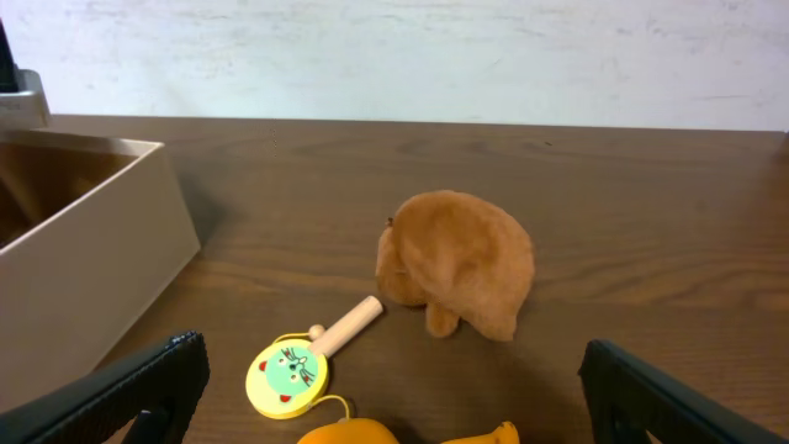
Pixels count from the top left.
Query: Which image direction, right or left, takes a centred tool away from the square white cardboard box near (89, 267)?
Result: right
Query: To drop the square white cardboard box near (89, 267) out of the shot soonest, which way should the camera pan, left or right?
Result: right
